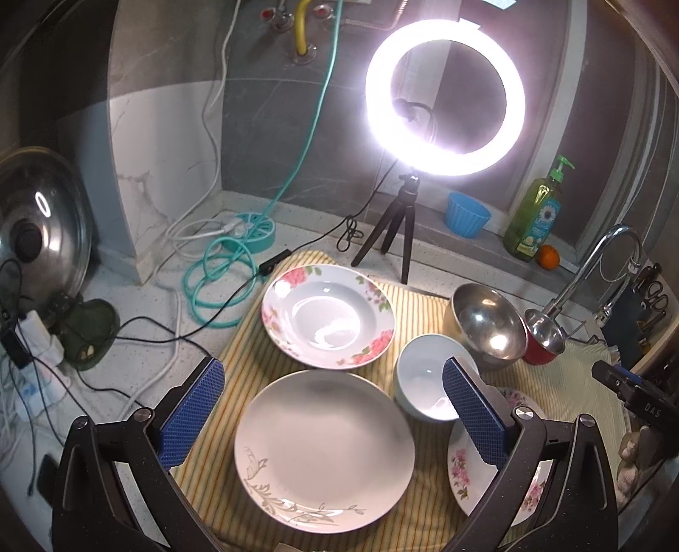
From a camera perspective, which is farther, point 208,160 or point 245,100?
point 208,160

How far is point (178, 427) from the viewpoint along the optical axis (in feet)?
0.210

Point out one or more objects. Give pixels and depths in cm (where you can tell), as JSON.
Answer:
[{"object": "white bowl", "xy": [424, 389], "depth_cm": 29.5}, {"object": "pot lid", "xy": [37, 225]}, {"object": "small red steel-lined bowl", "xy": [545, 340]}, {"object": "large steel bowl", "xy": [488, 325], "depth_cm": 36.3}, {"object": "yellow striped cloth", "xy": [254, 340], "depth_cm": 31.5}, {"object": "deep rose-patterned plate", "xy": [329, 316], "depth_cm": 36.9}]

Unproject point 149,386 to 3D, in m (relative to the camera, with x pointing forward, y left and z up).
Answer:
(0.257, 0.243, -0.137)

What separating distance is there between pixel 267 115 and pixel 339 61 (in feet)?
0.598

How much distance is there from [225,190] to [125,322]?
0.392m

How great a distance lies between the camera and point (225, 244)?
471 millimetres

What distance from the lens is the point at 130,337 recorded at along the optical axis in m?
0.299

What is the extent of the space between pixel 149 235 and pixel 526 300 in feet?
2.866

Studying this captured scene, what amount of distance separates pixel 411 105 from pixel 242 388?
0.486m

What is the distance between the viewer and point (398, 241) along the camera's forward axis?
1.814ft

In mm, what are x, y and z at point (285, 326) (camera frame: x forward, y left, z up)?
(325, 63, -56)

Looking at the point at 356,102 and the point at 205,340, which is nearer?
the point at 205,340

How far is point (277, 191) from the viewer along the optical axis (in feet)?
1.807

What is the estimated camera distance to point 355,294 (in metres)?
0.388

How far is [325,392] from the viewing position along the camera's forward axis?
0.274 meters

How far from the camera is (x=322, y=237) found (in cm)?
56.3
